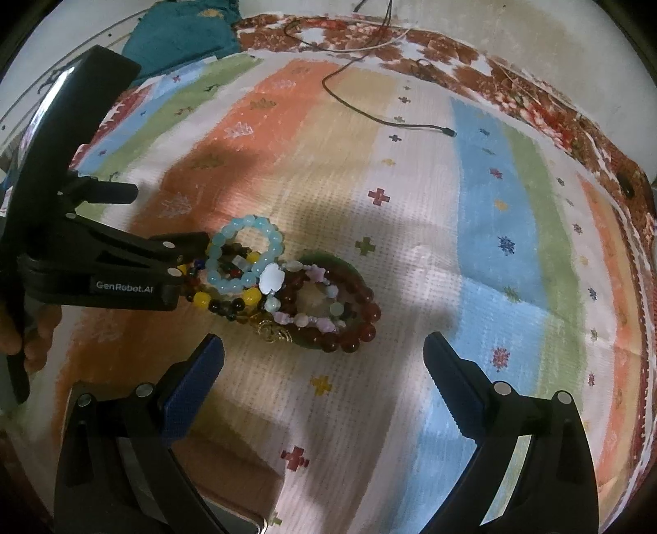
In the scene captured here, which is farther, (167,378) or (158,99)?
(158,99)

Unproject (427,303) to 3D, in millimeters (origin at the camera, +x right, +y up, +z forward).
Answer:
(76, -27, 182)

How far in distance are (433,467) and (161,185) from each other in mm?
367

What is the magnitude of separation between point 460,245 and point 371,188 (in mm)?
100

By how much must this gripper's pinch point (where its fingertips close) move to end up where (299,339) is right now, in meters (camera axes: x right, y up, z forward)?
(-0.020, -0.012, 0.039)

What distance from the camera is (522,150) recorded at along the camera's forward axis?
30.8 cm

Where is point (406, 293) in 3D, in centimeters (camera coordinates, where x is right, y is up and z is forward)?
(6.1, -1.8, 18.7)

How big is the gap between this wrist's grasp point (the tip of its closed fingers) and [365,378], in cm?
5.7

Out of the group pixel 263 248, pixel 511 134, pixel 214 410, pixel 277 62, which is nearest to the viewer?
pixel 214 410

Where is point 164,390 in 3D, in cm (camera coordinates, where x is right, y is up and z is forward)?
(-5.5, -4.1, 6.5)

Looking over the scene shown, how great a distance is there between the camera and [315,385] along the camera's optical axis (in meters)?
0.16

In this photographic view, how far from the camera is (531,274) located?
0.20 meters

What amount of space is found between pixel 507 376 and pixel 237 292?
23.6cm

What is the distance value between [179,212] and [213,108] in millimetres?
204

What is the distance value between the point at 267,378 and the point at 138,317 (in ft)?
0.40

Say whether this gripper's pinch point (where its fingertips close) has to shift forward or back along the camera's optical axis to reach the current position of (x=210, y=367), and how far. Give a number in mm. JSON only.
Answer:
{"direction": "back", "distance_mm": 36}

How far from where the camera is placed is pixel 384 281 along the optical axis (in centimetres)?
19.2

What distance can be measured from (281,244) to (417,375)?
0.477 feet

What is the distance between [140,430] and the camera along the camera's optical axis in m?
0.05

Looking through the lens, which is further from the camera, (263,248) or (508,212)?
(508,212)

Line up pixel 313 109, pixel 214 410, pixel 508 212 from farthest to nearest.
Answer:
pixel 313 109, pixel 508 212, pixel 214 410

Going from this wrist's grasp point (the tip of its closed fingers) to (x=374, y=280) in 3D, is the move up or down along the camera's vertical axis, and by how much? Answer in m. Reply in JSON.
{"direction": "up", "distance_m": 0.027}

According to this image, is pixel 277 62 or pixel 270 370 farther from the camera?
pixel 277 62

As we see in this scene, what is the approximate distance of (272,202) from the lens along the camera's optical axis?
0.729 ft

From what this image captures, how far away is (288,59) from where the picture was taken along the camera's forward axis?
0.38 metres

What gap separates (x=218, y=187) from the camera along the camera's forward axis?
0.23 metres

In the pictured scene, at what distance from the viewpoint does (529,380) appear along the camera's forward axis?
0.16 m
